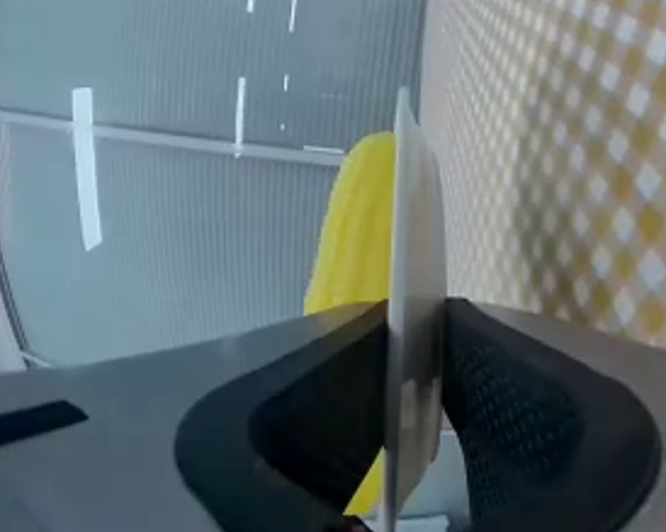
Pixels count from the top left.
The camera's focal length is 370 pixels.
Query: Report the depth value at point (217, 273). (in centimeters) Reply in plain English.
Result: The range from the camera to point (217, 273) is 123.7 cm.
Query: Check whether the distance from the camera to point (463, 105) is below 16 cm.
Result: No
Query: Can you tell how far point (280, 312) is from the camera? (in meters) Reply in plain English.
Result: Looking through the camera, point (280, 312) is about 1.277 m away.
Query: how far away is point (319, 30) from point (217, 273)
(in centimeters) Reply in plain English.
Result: The 3D distance between point (217, 273) and point (319, 30) comes to 80.8 cm.
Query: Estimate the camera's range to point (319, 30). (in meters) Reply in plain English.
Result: Point (319, 30) appears at a camera distance of 0.835 m.
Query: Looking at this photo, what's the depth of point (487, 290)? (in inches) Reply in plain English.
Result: Point (487, 290) is at a depth of 10.4 in.
